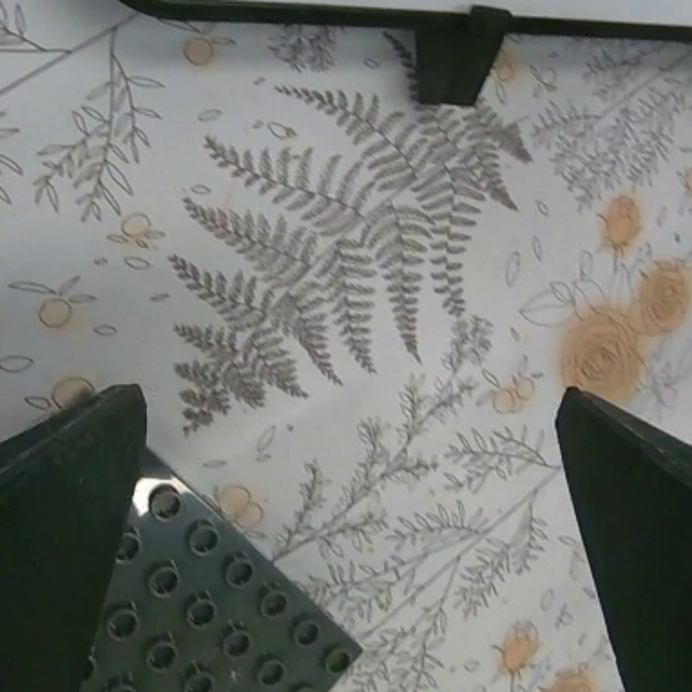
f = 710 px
Tapping the black strip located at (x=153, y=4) on its left edge sends it which way, toward the centre or away from the centre of the image? Answer: toward the centre
Would nudging the black strip a little to the left in the camera's view make the gap between the black strip and the gripper larger or smaller? Answer: larger
